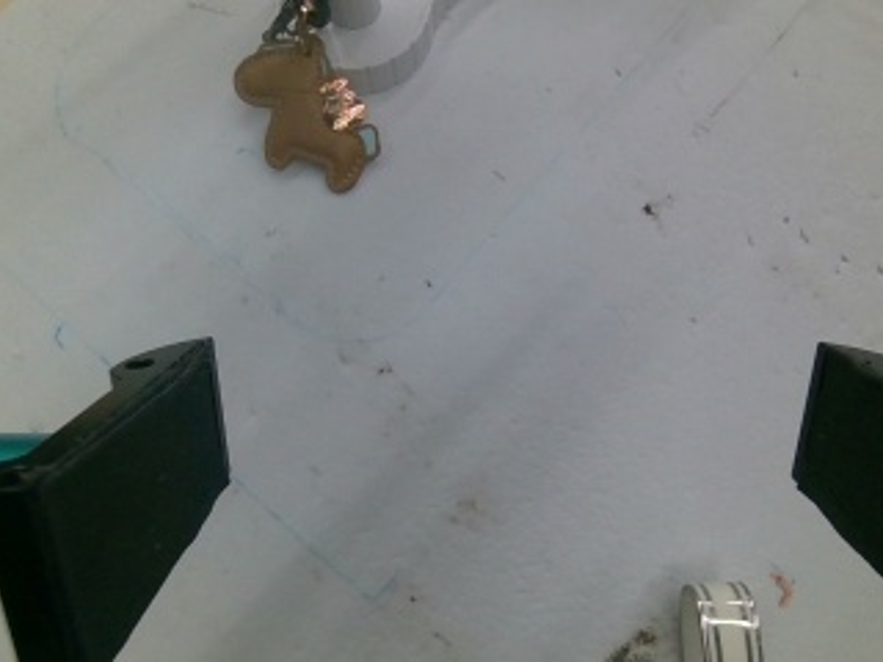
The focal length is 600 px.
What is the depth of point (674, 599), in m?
0.195
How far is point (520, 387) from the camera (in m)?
0.208
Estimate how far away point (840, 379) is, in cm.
8.9
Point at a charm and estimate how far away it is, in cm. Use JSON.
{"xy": [310, 117], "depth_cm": 21.3}
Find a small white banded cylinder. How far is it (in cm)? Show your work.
Pixel: (716, 624)
Endpoints: (680, 622), (760, 622)
Span in pixels = 760 - 680 = 80 px
Real span ≈ 2.3 cm
Distance = focal length × real span / span in pixels = 600 × 2.3 / 80 = 17.2 cm
